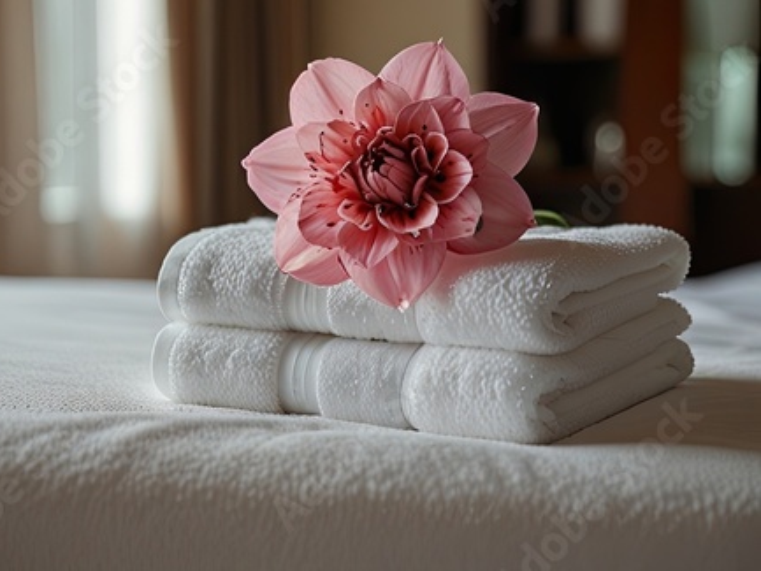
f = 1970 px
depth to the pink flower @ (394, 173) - 1168 mm
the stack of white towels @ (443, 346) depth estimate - 1188 mm
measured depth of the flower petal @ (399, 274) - 1172 mm
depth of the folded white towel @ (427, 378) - 1174 mm
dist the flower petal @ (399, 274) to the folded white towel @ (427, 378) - 64 mm
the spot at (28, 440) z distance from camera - 1165 mm
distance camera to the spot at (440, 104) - 1184 mm
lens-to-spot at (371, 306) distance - 1201 mm
